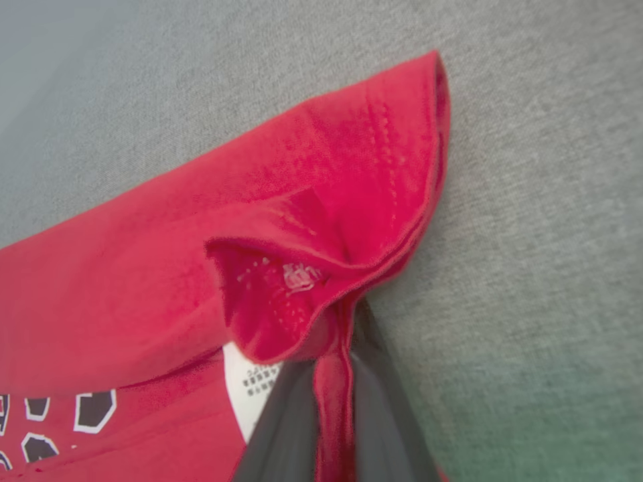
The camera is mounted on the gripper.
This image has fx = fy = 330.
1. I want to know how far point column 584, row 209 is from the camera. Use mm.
Seen from the camera, point column 584, row 209 lies at a depth of 72 mm.
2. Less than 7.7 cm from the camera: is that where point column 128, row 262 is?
Nope
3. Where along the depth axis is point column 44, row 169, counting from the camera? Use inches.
The range from the camera to point column 44, row 169 is 8.7 in.
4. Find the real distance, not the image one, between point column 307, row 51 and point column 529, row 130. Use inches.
The distance separating point column 307, row 51 and point column 529, row 130 is roughly 3.2 in.
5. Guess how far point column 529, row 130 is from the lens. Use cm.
From the lens, point column 529, row 130 is about 8.1 cm away.
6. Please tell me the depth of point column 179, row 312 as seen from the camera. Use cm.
Point column 179, row 312 sits 11.0 cm from the camera.
